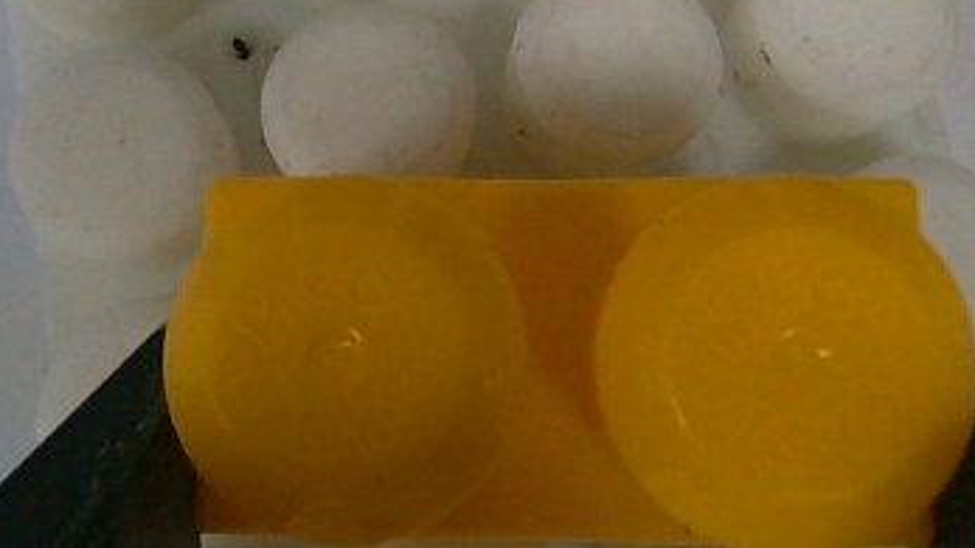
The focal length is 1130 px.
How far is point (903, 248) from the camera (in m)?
0.080
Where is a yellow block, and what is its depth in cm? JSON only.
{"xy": [515, 361], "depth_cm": 8.2}
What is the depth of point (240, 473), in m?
0.079
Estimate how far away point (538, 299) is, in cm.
9.4
